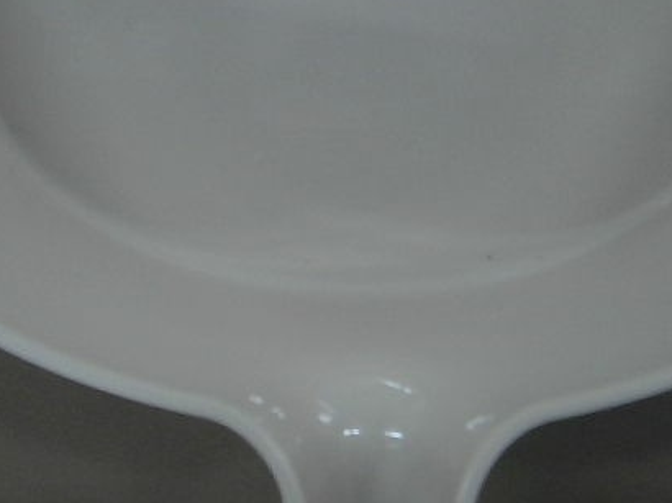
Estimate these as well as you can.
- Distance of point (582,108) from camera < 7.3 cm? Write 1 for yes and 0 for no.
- 0
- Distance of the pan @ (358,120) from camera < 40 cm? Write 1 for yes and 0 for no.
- 1
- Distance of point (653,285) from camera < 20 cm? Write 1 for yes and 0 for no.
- 1
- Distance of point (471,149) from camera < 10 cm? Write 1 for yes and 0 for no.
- 0
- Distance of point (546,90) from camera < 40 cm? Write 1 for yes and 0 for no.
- 1
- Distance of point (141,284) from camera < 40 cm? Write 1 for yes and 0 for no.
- 1
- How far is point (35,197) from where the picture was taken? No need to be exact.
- 17 cm.
